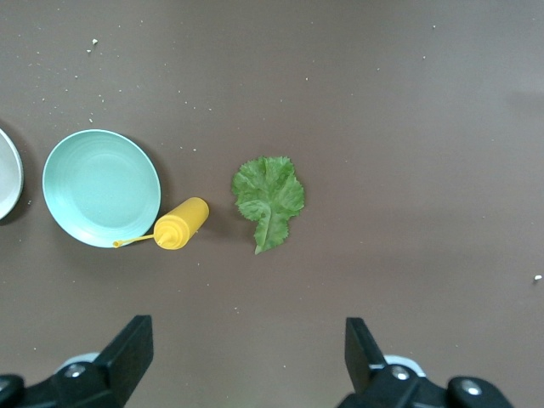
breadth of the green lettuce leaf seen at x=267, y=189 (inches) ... 4
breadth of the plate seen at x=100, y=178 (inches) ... 8
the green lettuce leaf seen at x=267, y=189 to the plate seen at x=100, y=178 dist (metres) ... 0.28
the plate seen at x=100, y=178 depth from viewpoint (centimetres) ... 56
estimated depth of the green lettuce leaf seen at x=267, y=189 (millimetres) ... 547
